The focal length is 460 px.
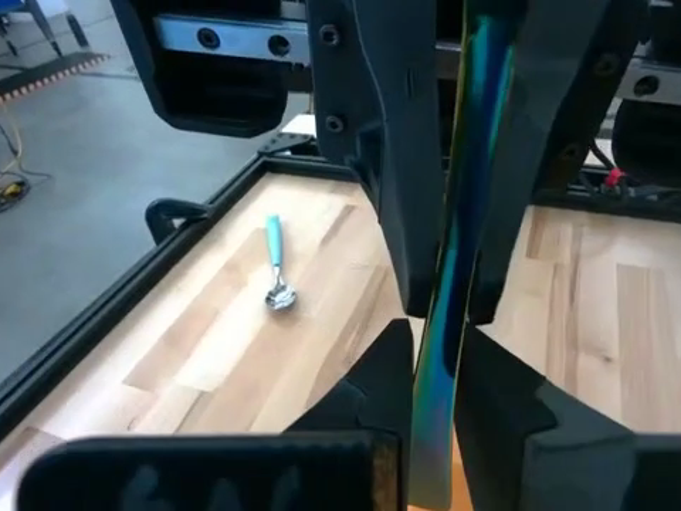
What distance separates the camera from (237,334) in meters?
0.436

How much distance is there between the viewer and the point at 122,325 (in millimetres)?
466

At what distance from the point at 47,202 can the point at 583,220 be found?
2776 mm

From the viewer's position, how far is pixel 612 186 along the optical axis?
19.47 inches

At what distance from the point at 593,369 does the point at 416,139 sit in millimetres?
341

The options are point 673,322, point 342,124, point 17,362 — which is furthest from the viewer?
point 17,362

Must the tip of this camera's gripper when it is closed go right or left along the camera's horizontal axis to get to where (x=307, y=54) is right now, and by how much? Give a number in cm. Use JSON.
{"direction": "left", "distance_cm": 3.1}

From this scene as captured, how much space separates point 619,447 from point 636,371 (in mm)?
376

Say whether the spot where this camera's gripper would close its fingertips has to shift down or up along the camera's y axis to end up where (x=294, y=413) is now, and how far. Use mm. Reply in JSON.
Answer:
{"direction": "down", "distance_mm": 104}

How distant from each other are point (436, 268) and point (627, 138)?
0.333ft

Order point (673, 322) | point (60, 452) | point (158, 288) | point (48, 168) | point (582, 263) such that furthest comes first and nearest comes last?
1. point (48, 168)
2. point (158, 288)
3. point (582, 263)
4. point (673, 322)
5. point (60, 452)

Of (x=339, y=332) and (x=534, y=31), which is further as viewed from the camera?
(x=339, y=332)

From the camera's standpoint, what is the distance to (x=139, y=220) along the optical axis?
7.622 ft

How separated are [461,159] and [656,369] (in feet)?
1.184

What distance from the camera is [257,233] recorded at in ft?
1.811

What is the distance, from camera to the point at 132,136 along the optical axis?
3120 millimetres

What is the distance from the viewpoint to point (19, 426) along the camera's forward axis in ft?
1.295

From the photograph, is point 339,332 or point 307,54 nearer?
point 307,54

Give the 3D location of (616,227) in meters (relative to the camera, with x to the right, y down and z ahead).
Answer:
(0.302, -0.030, 0.473)

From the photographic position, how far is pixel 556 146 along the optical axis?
12.1 cm

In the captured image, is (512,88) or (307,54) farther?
(307,54)

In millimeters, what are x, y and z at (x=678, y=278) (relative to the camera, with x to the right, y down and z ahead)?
(324, 22, 406)

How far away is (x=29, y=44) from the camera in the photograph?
4.485 metres

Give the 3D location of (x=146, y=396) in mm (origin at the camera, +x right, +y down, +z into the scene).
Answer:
(-160, 118, 398)

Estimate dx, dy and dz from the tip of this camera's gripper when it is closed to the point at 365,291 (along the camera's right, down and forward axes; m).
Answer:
(0.004, 0.016, 0.346)

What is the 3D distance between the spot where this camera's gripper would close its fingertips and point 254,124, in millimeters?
93

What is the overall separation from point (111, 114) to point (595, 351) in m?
3.773
